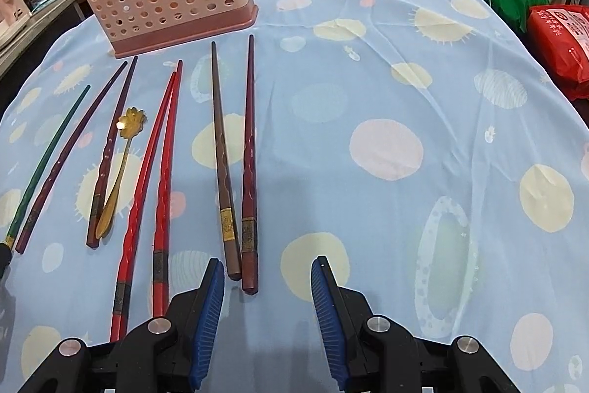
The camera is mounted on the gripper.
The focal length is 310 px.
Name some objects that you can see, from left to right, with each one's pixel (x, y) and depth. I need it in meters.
green chopstick: [13, 231], 0.204 m
red chopstick: [31, 219], 0.207 m
red chopstick: [100, 190], 0.203 m
red chopstick: [119, 321], 0.144 m
gold spoon: [130, 124], 0.231 m
red chopstick: [160, 292], 0.151 m
brown chopstick: [231, 244], 0.161 m
red chopstick: [249, 260], 0.153 m

